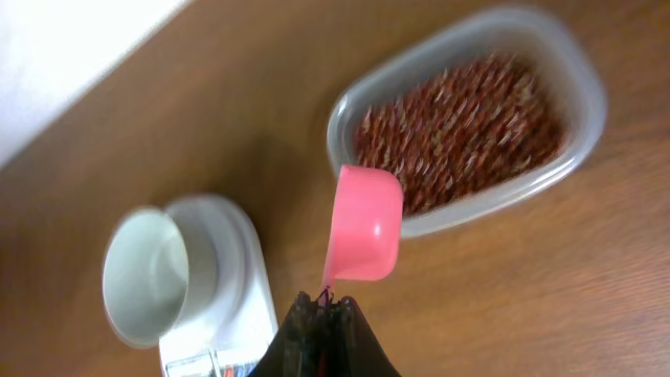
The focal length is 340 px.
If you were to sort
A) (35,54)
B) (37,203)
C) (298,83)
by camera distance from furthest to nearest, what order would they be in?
(37,203) → (35,54) → (298,83)

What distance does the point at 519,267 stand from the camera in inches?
9.99

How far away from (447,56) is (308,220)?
0.636 feet

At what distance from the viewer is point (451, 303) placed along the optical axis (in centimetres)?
27.1

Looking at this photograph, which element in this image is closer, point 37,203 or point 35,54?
point 35,54

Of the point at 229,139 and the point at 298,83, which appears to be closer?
the point at 298,83

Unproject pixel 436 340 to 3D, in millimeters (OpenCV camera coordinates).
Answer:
(84, 123, 272)

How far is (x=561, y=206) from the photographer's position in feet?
0.813

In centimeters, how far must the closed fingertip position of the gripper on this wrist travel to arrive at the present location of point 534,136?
19.6

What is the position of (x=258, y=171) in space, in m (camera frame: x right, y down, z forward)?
(-0.083, -0.019, 0.381)

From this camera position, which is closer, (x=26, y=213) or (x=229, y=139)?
(x=229, y=139)

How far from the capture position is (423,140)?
0.252 meters

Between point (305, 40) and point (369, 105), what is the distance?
168mm

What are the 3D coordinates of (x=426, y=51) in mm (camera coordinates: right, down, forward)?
(66, -95, 235)

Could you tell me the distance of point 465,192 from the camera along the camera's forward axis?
0.768ft

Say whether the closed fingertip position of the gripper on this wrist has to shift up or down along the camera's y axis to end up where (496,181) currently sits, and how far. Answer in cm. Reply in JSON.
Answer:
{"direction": "up", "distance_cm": 3.9}

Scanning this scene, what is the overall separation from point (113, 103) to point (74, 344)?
362 millimetres

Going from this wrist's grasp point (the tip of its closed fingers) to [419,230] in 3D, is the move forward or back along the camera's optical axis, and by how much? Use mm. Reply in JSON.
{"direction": "forward", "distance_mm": 127}

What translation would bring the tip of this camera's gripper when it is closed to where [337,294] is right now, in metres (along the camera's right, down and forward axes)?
(0.005, 0.064, 0.221)

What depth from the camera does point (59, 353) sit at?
1.619 ft

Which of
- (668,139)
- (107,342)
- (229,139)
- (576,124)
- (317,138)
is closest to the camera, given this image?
(576,124)

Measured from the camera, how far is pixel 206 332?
33.5 cm

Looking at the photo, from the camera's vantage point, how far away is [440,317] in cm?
27.3

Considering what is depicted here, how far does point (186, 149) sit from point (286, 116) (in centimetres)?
15.4

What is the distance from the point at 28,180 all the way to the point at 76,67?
0.837 ft

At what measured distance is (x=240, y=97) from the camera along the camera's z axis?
1.352ft

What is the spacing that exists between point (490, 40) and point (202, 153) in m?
0.339
